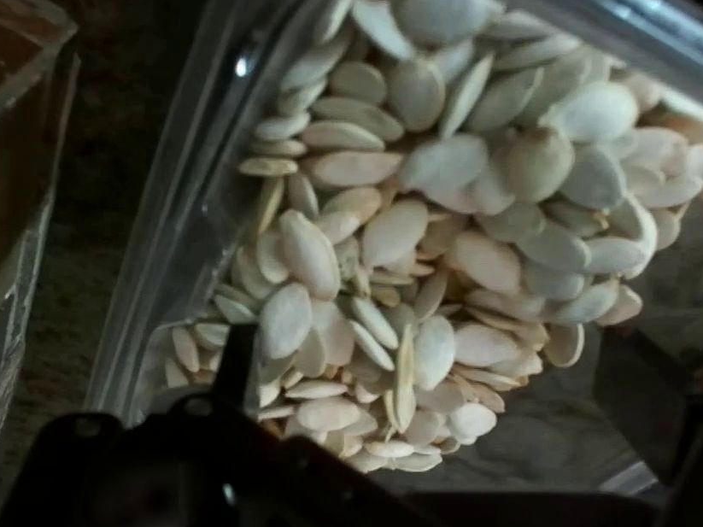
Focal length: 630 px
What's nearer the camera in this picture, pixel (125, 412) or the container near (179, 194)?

the container near (179, 194)

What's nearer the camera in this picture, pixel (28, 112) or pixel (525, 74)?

pixel (525, 74)

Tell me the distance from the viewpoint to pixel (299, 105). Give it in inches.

4.9 inches

